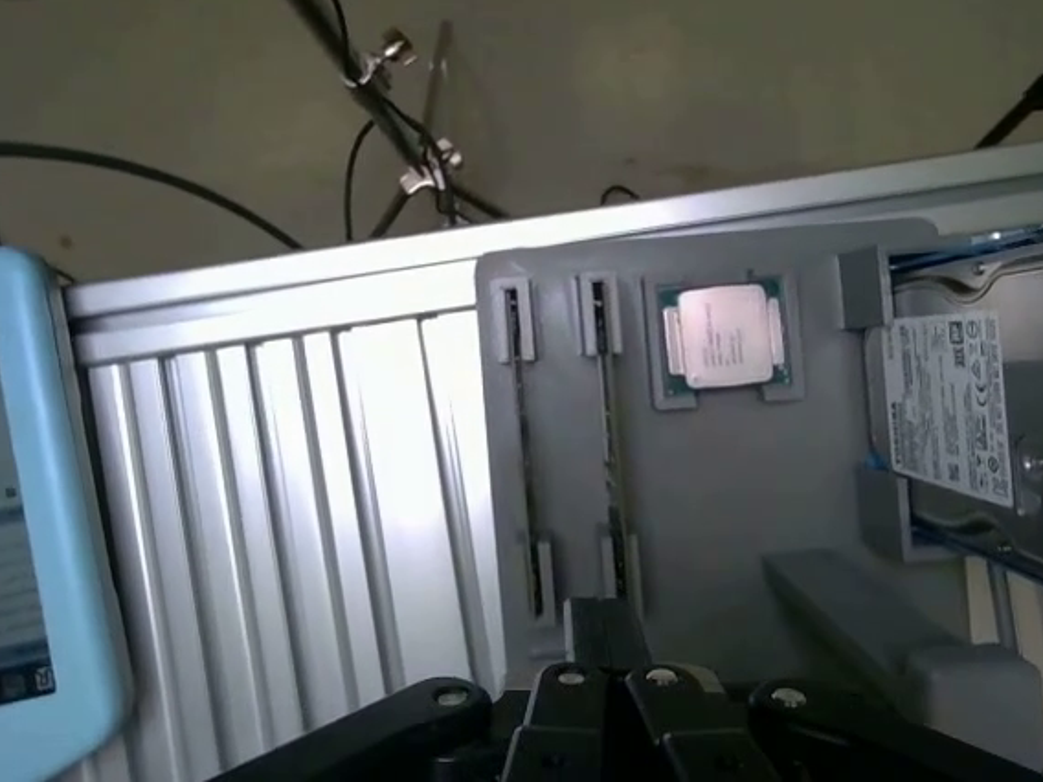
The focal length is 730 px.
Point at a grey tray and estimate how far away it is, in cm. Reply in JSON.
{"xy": [724, 509], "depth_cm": 31.9}
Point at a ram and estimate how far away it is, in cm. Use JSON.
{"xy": [610, 452], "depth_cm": 31.4}
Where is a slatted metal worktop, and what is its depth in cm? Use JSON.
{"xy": [302, 491], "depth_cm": 32.5}
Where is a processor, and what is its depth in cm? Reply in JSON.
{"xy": [724, 338], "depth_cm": 30.6}
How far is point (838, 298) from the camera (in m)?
0.319
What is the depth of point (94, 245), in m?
1.151
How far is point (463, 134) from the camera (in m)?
1.148
